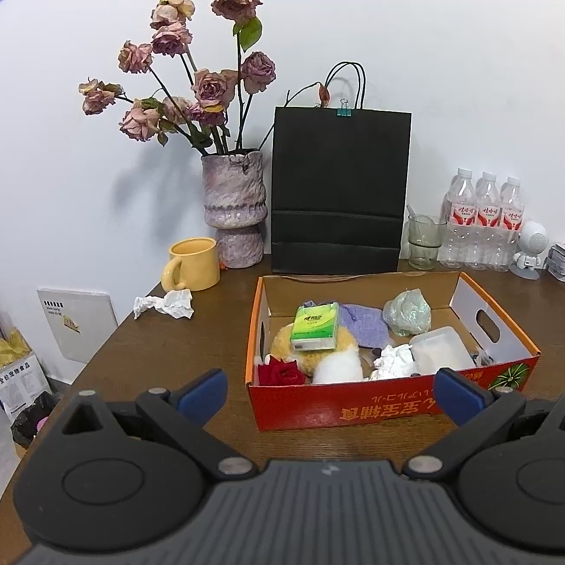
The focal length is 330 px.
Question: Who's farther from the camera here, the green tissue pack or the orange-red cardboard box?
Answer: The orange-red cardboard box sits farther back.

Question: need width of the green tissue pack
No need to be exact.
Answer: My estimate is 51 mm.

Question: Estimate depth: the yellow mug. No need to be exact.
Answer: 556 mm or so.

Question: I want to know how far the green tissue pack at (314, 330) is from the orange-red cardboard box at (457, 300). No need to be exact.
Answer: 293 mm or so.

